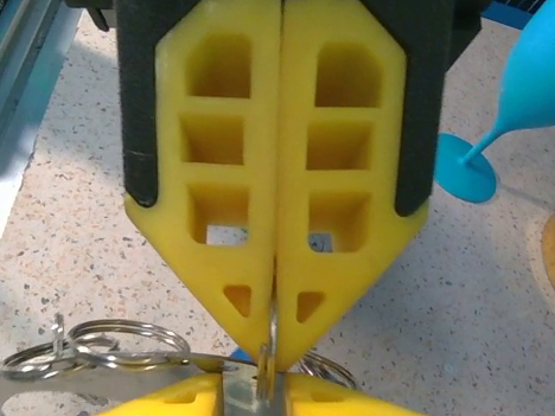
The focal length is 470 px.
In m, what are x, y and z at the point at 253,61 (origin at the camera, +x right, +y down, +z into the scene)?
(-0.004, -0.023, 0.075)

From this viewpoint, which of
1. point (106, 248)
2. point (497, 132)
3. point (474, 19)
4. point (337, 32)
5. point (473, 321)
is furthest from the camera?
point (497, 132)

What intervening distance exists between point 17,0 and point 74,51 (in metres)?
0.07

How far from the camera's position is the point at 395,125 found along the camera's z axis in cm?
7.8

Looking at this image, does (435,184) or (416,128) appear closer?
(416,128)

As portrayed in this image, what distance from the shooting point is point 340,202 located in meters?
0.08

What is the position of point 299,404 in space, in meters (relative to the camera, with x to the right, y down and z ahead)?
(0.004, 0.032, 0.075)

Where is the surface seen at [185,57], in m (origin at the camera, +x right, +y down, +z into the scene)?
(-0.015, -0.024, 0.074)

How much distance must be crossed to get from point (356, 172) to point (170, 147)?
1.22 inches

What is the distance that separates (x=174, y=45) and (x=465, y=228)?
13.81 inches

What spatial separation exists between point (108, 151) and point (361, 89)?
0.832 feet

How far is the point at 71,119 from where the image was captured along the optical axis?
0.30 meters

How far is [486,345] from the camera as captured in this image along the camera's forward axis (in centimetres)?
32.2

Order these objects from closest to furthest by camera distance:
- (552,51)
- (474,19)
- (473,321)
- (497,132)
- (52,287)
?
(474,19)
(52,287)
(552,51)
(473,321)
(497,132)

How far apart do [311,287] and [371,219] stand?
0.01 meters

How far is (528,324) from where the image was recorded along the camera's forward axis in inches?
13.66

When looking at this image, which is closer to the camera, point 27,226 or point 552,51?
point 27,226

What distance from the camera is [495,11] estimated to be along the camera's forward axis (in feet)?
2.14

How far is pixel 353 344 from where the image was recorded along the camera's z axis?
0.941 feet

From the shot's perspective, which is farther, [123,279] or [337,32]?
[123,279]

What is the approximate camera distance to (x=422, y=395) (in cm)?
28.4

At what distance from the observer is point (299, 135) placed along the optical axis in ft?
0.25

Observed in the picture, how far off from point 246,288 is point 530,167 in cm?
45.6
